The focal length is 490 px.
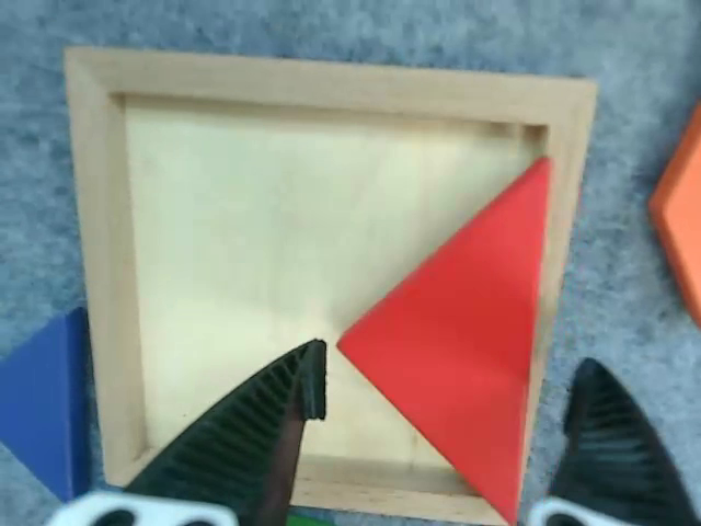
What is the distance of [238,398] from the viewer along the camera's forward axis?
9.9cm

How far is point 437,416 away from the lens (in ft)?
0.423

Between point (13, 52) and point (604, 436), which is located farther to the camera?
point (13, 52)

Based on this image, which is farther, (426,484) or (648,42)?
(426,484)

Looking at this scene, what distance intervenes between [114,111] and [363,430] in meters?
0.107

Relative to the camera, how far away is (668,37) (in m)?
0.113

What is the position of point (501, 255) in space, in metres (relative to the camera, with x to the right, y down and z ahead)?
(0.033, -0.002, 0.116)

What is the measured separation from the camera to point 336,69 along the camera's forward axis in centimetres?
11.2

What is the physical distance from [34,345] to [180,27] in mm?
93

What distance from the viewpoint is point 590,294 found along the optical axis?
13.0 centimetres

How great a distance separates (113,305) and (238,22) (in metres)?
0.080

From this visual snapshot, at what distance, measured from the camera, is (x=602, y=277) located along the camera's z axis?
12.9 cm

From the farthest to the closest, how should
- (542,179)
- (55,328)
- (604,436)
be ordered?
(55,328), (542,179), (604,436)

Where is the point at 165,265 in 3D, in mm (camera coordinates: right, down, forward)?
(-53, 1, 134)

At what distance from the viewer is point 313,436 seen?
14.5 cm

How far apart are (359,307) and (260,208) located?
0.122 feet

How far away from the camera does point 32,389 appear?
0.458 ft

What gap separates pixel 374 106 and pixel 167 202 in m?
0.059

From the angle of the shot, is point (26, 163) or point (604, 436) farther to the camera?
point (26, 163)

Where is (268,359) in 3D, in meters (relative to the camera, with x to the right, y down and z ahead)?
(-0.026, 0.027, 0.140)

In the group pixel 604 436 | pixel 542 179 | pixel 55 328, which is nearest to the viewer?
pixel 604 436

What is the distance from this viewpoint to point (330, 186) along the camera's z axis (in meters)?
0.125

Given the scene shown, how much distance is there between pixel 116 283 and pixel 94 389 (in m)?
0.038
